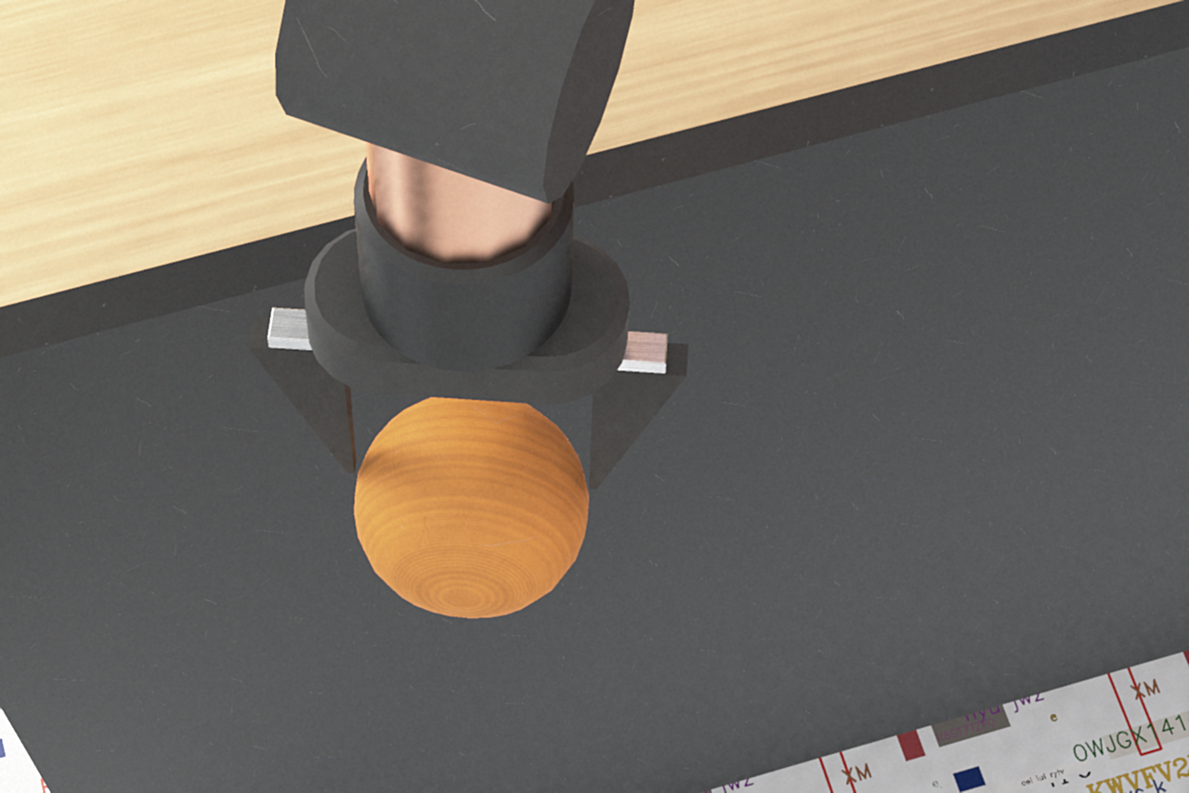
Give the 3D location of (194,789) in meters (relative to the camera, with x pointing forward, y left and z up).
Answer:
(1.444, 0.210, -0.206)

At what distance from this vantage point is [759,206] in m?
1.045

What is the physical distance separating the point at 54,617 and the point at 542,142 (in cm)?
53.7

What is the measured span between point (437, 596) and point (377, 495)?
4.1cm

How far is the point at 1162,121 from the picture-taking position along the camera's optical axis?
3.550ft

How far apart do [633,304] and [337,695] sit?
0.378 metres

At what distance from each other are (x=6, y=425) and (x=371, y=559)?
0.536ft

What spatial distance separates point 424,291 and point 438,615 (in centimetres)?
53.1

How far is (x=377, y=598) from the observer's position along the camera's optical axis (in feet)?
4.207

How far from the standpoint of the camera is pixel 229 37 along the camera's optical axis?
121.5cm

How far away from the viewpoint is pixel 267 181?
1.184 m

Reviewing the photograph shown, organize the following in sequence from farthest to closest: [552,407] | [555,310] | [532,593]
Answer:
[552,407] > [532,593] > [555,310]

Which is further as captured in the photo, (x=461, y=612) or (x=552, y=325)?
(x=461, y=612)

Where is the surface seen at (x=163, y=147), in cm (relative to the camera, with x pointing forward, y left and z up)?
(119.1, 18.7, 10.8)

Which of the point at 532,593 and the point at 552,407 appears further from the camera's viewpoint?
the point at 552,407

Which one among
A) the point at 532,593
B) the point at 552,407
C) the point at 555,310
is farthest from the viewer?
the point at 552,407

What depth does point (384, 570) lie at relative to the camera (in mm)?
948

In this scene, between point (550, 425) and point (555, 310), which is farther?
point (550, 425)

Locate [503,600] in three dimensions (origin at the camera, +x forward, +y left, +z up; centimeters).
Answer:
(94.6, 3.1, -7.0)

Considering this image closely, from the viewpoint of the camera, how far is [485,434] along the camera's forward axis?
3.061ft

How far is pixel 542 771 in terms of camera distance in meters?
1.595

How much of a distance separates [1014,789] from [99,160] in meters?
0.806

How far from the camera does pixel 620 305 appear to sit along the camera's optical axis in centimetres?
86.3
